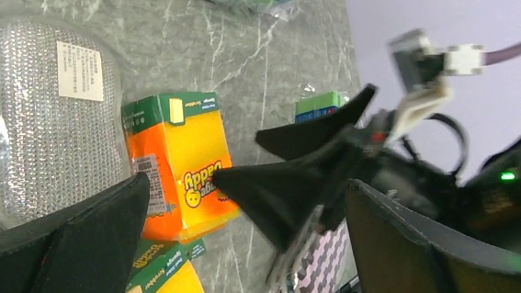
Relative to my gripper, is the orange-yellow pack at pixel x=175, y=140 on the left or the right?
left
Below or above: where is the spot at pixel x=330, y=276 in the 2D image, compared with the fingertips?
below
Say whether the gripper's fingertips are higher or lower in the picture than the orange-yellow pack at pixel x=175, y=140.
lower
